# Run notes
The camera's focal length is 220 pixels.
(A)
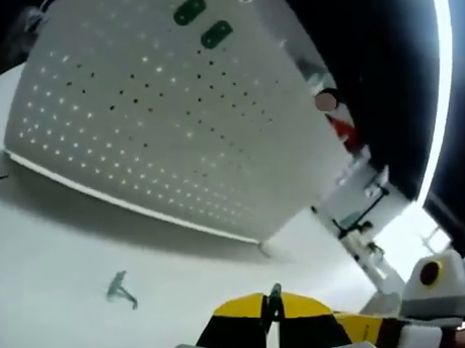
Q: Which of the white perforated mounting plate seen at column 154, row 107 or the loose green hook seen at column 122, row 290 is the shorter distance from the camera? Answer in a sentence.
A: Between the loose green hook seen at column 122, row 290 and the white perforated mounting plate seen at column 154, row 107, the nearer to the camera turns out to be the loose green hook.
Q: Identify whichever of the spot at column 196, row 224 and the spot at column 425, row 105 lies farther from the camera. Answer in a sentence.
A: Of the spot at column 196, row 224 and the spot at column 425, row 105, the one farther from the camera is the spot at column 425, row 105.
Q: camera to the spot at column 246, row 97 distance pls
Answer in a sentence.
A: The z-distance from the camera to the spot at column 246, row 97 is 12.9 inches.
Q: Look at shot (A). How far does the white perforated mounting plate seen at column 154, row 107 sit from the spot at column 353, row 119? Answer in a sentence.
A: The actual distance between the spot at column 353, row 119 and the white perforated mounting plate seen at column 154, row 107 is close to 176.3 inches.
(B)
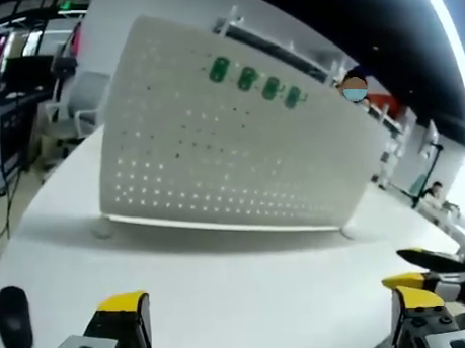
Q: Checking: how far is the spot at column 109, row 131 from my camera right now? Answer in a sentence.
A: From where the picture was taken, the spot at column 109, row 131 is about 12.5 inches away.
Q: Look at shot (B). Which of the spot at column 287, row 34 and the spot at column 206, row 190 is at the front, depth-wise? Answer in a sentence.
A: When the spot at column 287, row 34 and the spot at column 206, row 190 are compared by distance to the camera, the closer is the spot at column 206, row 190.
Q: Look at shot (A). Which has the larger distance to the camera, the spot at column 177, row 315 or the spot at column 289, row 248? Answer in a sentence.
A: From the camera's viewpoint, the farther of the spot at column 177, row 315 and the spot at column 289, row 248 is the spot at column 289, row 248.
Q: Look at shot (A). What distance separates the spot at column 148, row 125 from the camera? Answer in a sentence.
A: Seen from the camera, the spot at column 148, row 125 lies at a depth of 11.7 inches.
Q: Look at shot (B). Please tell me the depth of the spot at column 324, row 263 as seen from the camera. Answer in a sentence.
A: Measured from the camera, the spot at column 324, row 263 is 17.5 inches away.
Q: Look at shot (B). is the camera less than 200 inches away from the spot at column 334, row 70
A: yes
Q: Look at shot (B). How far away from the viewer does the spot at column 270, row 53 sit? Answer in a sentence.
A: The depth of the spot at column 270, row 53 is 98.7 inches.
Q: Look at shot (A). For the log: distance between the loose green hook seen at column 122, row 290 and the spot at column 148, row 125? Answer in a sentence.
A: distance from the loose green hook seen at column 122, row 290 to the spot at column 148, row 125 is roughly 9.0 inches
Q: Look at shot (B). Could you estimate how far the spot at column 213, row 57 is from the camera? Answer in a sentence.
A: Along the camera's viewing axis, the spot at column 213, row 57 is 12.6 inches out.
